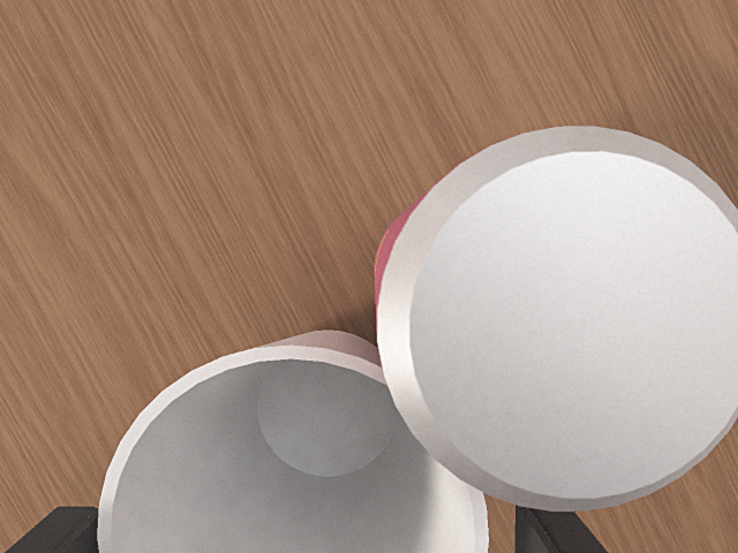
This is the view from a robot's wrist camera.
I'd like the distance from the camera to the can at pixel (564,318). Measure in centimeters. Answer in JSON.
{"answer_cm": 6.5}
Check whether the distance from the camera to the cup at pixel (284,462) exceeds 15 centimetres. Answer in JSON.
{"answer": true}
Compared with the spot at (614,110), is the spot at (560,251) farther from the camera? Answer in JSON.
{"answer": false}
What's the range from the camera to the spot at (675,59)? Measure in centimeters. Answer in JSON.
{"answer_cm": 19.2}
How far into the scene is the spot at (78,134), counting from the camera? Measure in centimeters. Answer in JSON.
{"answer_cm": 19.6}
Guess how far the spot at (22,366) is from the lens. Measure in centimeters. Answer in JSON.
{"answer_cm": 20.3}
